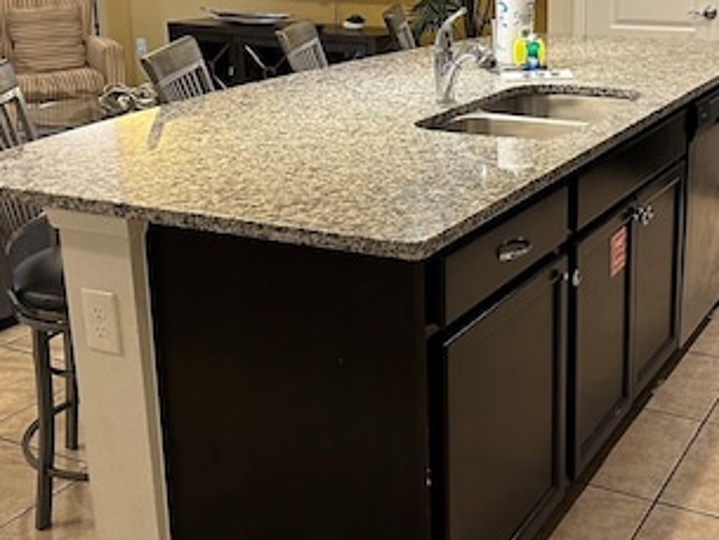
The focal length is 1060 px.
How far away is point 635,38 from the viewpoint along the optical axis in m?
4.13

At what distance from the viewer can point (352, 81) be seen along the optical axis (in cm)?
324

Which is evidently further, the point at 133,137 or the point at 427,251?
the point at 133,137

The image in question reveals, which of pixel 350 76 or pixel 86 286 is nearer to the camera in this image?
pixel 86 286

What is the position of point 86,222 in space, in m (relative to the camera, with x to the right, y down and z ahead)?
(-0.50, -0.09, 2.04)

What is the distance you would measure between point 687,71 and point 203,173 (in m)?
1.77

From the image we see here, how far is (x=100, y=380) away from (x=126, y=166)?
0.42m

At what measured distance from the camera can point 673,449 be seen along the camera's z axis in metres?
2.85

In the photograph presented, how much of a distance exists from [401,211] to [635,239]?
104cm

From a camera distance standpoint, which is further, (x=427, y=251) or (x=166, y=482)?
(x=166, y=482)

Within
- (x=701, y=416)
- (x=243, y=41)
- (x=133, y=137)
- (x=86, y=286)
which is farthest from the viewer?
(x=243, y=41)

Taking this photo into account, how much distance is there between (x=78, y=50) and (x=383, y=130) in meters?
4.57

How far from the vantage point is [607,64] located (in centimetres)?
343

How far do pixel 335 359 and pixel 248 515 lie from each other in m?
0.42

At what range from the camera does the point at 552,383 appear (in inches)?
90.4

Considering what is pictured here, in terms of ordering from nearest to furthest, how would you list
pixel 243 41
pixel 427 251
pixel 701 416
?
1. pixel 427 251
2. pixel 701 416
3. pixel 243 41

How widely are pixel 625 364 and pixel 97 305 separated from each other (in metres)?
1.36

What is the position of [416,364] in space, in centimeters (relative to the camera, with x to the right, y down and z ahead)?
(10, 15, 177)

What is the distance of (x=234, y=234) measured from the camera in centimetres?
185

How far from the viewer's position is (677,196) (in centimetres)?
294

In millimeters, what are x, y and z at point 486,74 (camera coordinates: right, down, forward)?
(398, -614, 3285)

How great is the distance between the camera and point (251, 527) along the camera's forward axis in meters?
2.11

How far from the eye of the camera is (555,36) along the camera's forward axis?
4285 millimetres
